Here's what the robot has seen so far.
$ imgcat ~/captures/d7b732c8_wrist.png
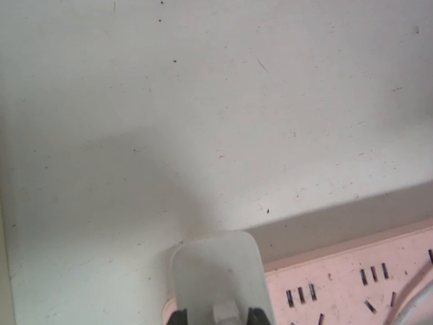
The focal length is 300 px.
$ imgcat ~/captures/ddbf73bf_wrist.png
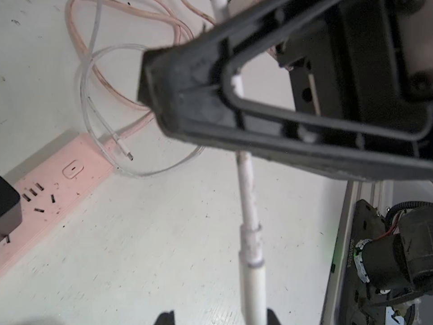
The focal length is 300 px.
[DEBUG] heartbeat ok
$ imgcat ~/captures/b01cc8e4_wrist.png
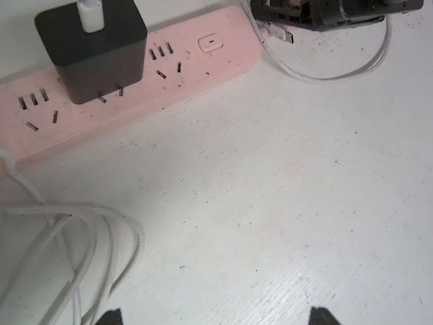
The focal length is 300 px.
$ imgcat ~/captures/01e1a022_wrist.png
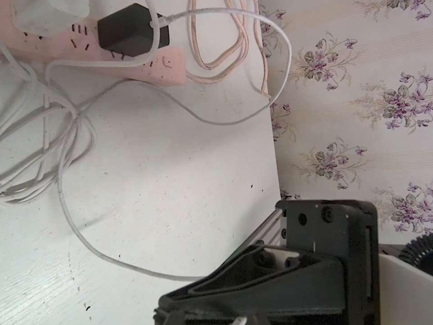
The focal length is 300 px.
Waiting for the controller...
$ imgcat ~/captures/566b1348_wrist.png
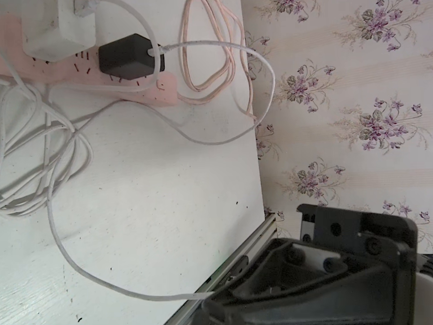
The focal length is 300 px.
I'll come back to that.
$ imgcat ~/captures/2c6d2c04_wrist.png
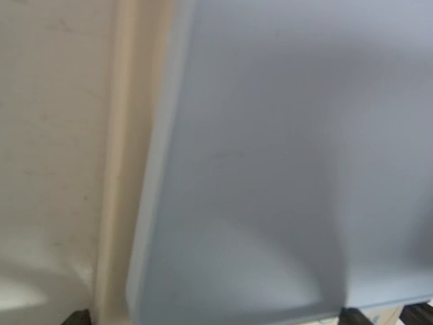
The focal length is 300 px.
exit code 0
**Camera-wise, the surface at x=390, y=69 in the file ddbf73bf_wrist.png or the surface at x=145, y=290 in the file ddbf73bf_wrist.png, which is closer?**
the surface at x=390, y=69 in the file ddbf73bf_wrist.png

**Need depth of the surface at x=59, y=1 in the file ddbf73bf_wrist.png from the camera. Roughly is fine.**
15 inches

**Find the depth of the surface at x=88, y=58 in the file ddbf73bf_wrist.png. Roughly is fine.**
14 inches

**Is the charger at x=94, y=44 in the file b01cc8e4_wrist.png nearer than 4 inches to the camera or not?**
no

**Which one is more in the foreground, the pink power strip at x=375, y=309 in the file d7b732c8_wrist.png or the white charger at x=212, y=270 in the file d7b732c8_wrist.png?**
the white charger

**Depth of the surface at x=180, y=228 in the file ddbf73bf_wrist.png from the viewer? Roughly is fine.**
13 inches

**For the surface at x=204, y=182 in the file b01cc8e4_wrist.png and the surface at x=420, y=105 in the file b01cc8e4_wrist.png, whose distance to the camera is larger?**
the surface at x=420, y=105 in the file b01cc8e4_wrist.png

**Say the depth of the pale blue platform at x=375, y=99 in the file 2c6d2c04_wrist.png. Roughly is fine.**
3 inches

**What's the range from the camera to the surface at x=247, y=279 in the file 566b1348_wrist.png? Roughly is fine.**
5 inches

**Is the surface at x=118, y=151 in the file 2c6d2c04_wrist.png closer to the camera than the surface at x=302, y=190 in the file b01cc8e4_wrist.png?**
yes

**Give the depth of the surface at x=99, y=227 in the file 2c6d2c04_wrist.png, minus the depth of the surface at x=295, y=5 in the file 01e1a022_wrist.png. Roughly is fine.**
-25 inches

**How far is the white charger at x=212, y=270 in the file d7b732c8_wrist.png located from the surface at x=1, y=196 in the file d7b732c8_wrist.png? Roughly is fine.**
6 inches

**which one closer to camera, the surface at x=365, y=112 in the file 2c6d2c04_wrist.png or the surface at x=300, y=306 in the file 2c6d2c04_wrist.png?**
the surface at x=365, y=112 in the file 2c6d2c04_wrist.png

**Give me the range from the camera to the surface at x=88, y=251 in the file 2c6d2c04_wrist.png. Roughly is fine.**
4 inches

